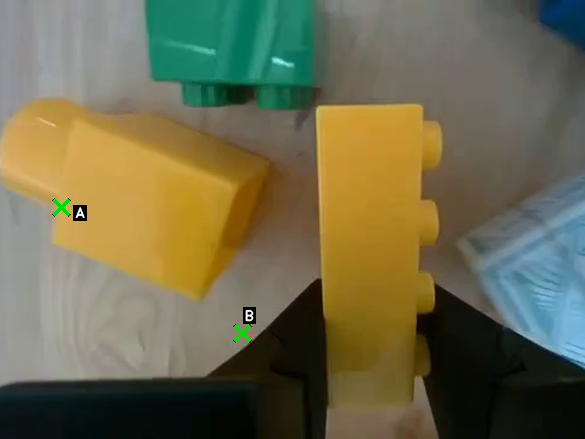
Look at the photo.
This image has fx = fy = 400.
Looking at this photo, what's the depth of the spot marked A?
roughly 99 mm
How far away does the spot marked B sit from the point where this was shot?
roughly 143 mm
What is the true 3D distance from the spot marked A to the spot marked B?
roughly 72 mm
